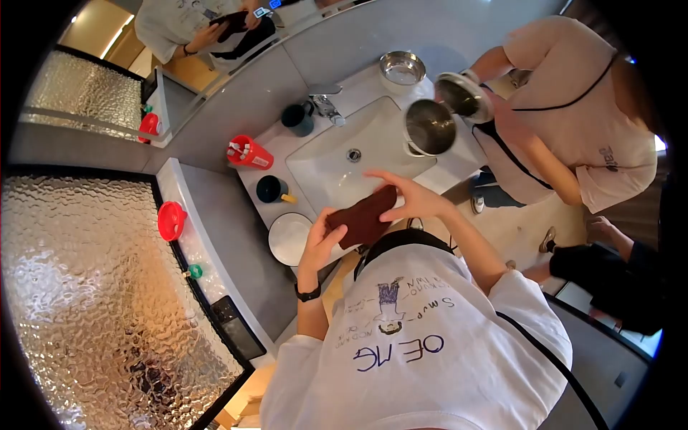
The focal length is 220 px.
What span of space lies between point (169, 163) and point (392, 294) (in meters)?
0.646

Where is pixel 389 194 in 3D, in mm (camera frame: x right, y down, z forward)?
(93, -62, 390)

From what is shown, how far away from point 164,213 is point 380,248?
59.3 cm

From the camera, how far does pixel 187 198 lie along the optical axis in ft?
1.551

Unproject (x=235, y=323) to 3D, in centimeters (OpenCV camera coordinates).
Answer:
(-23.7, 22.0, 43.8)

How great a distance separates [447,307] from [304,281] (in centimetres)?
25.8

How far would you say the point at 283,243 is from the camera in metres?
0.719

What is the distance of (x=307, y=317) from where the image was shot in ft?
1.395

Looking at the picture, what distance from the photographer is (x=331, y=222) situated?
0.366 meters

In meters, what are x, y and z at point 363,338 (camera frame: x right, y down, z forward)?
(0.036, 0.154, 0.281)

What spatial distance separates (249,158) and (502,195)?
91.7 cm

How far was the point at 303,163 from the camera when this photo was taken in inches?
29.63

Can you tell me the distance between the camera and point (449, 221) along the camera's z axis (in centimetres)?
37.1

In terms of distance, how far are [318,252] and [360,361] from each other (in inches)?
7.70

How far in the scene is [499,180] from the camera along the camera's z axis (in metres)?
0.617

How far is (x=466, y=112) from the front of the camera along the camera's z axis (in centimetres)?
35.5

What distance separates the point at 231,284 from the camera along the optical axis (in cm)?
47.8

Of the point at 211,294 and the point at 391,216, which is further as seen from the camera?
the point at 211,294

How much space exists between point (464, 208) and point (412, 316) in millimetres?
1414
